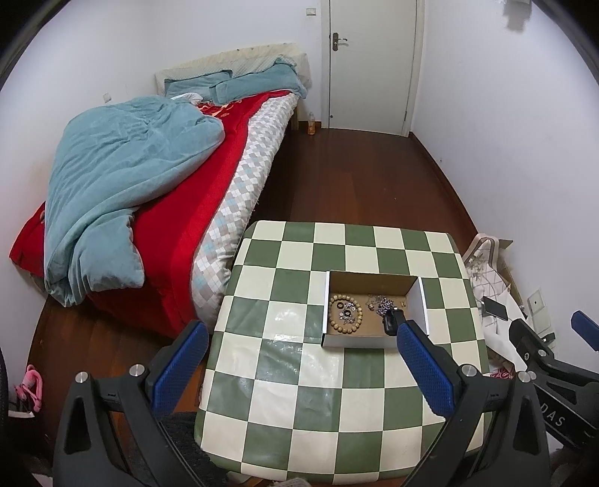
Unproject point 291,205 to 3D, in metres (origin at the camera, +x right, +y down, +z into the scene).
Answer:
(-0.057, -0.287, 1.329)

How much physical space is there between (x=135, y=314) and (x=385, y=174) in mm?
1709

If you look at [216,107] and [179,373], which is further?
[216,107]

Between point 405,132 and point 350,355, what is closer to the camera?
point 350,355

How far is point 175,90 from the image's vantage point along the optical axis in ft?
5.300

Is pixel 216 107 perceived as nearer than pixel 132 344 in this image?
No

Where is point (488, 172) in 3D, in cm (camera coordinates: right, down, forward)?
(105.5, -45.7, 91.2)

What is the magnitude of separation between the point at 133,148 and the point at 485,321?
1.451 m

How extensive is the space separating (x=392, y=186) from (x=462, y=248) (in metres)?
0.639

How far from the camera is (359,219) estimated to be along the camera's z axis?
124.8 cm

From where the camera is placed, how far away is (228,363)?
37.0 cm

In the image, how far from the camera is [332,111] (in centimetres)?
197.6

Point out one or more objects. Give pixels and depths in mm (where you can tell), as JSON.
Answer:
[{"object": "white door", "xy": [371, 64], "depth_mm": 1509}, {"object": "shallow cardboard box", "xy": [419, 300], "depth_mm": 375}, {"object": "green-and-cream checkered table", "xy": [300, 393], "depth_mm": 337}, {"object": "black band", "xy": [388, 324]}, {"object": "bed", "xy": [150, 180], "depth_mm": 546}, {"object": "wooden bead bracelet", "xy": [346, 313]}]

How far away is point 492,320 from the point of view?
61.4 cm

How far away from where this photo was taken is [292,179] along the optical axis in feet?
4.926

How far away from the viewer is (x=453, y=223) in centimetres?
124.0

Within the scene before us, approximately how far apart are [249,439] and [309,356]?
0.190 m

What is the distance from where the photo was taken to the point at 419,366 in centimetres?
8.2
